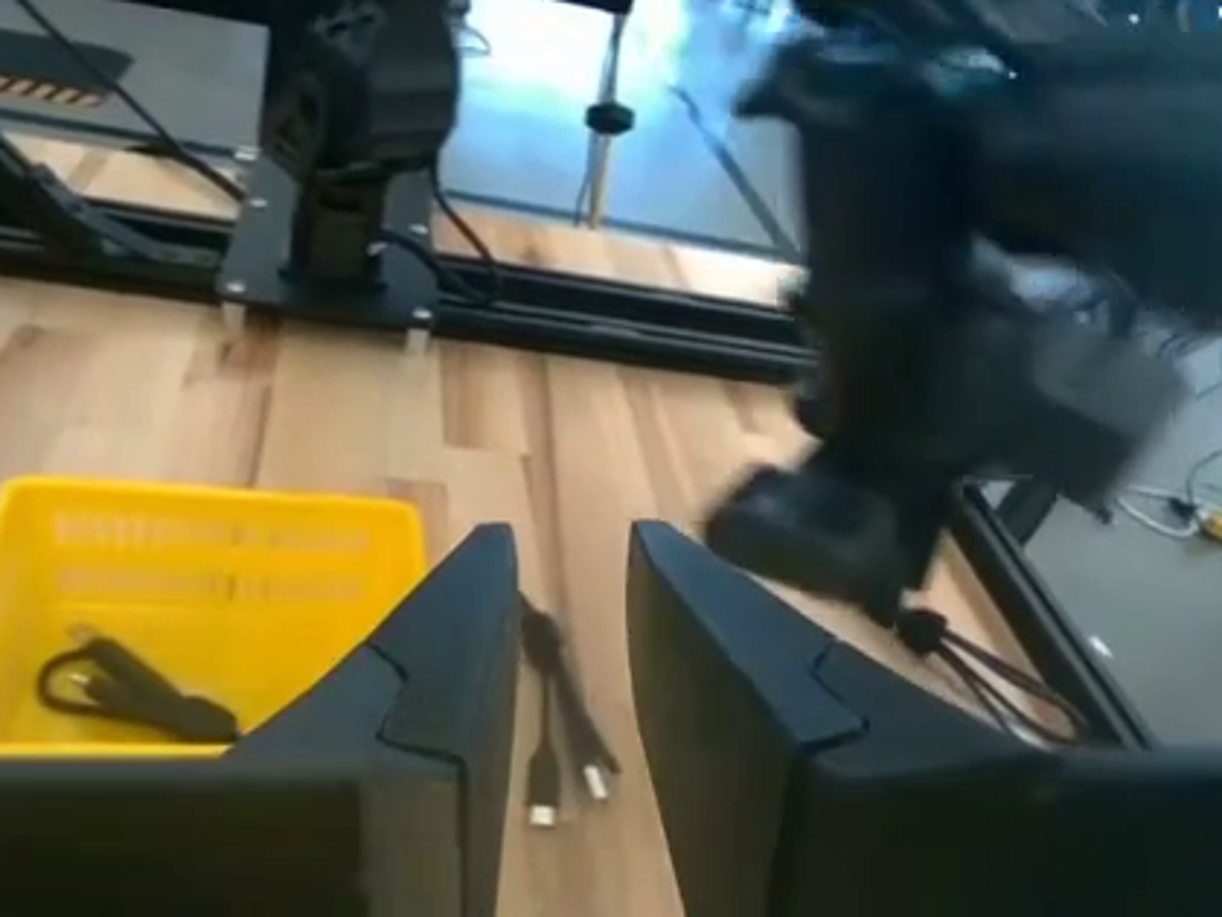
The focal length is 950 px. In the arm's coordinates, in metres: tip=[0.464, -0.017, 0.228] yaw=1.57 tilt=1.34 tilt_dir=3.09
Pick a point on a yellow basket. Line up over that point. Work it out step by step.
Yellow basket: at (161, 609)
Going straight down, the gripper lands: below the picture
Error right in the picture ≈ -0.092 m
Error up in the picture ≈ 0.181 m
Picture right, in the arm's axes = (cos(yaw), sin(yaw)) = (cos(1.57), sin(1.57)) = (0.001, 1.000)
Picture up, in the arm's axes = (-sin(yaw), cos(yaw)) = (-1.000, 0.001)
Move = error right × picture right + error up × picture up = -0.092 × (0.001, 1.000) + 0.181 × (-1.000, 0.001) = (-0.181, -0.092) m
Target = tip + move = (0.464, -0.017) + (-0.181, -0.092) = (0.283, -0.109) m
Distance to move = √((-0.181)² + (-0.092)²) = 0.203 m
Lined up before the move (within 0.02 m)? 0.203 ≥ 0.02, so no
